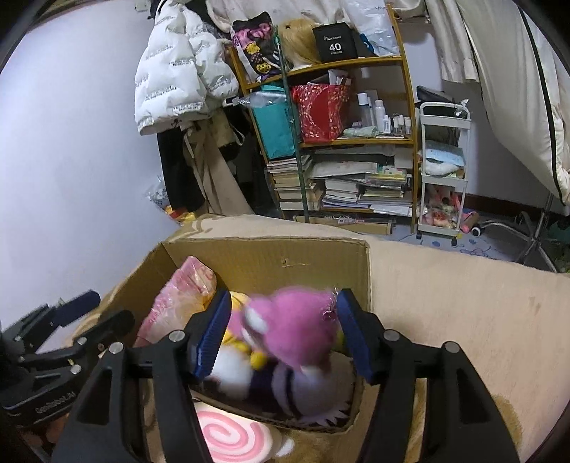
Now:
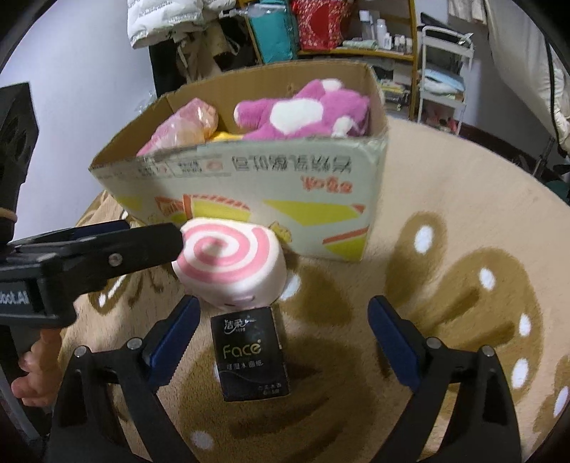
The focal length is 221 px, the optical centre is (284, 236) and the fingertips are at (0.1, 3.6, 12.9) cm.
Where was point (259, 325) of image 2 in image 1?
out of view
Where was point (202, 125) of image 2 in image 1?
[199, 291]
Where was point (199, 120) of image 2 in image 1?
[196, 285]
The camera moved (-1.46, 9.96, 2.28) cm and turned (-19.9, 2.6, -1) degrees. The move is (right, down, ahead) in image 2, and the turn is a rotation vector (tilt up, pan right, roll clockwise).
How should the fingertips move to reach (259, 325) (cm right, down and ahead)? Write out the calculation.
Match in image 1: out of view, so can't triangulate
Estimated depth ≈ 13.8 cm
Right of the camera ≈ -1.7 cm
Down from the camera ≈ 5.9 cm
Offset = (right, down, depth) - fingertips = (-1.7, 5.9, 13.8) - (0.1, 3.6, 12.9) = (-1.8, 2.3, 0.9) cm
If I closed now, would that point be between the fingertips? no
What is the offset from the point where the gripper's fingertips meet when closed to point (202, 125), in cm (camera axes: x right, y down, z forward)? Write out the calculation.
Match in image 1: (199, 291)
Lens distortion: too large to triangulate
Estimated depth ≈ 20.4 cm
Right of the camera ≈ -8.9 cm
Down from the camera ≈ -11.9 cm
Offset = (right, down, depth) - fingertips = (-8.9, -11.9, 20.4) - (0.1, 3.6, 12.9) = (-9.0, -15.5, 7.5) cm
If I closed now, would that point be between the fingertips? no
